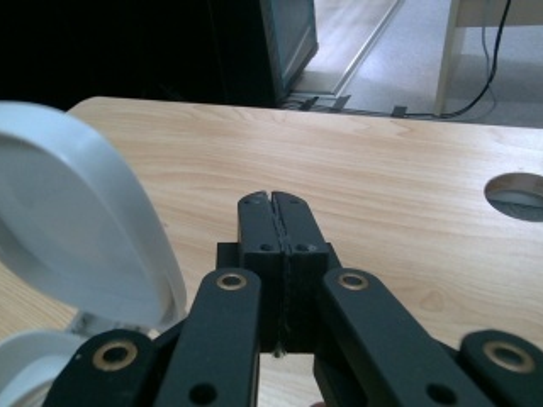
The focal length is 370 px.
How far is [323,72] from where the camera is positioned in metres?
1.821

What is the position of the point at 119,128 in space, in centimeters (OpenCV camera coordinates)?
(-19.3, -9.6, 45.4)

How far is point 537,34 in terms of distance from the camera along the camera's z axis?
5.416 ft

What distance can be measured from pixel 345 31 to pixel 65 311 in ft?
7.340

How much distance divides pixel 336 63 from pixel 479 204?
5.744 feet

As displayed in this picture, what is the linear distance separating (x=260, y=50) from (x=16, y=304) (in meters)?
1.297

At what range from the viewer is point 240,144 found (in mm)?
377

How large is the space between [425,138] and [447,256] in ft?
0.427

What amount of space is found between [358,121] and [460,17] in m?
1.114

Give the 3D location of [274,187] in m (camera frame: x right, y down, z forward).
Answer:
(0.002, -0.014, 0.321)

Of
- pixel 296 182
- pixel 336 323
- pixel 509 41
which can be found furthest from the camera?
pixel 509 41

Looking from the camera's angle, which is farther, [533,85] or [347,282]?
[533,85]

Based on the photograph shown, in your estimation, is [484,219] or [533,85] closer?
[484,219]

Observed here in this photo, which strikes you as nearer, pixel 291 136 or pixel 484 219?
pixel 484 219

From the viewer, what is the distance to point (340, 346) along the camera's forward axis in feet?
0.215

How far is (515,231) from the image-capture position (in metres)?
0.250

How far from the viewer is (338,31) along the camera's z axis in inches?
85.00

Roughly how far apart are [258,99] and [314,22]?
682 millimetres

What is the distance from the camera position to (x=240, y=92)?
1.486 metres

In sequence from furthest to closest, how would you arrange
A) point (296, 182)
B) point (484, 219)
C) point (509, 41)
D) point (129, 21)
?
point (509, 41) → point (129, 21) → point (296, 182) → point (484, 219)

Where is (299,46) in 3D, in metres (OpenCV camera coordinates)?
(0.127, -0.731, 1.729)

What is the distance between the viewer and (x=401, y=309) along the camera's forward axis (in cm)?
6.5

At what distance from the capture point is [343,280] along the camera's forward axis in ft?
0.245
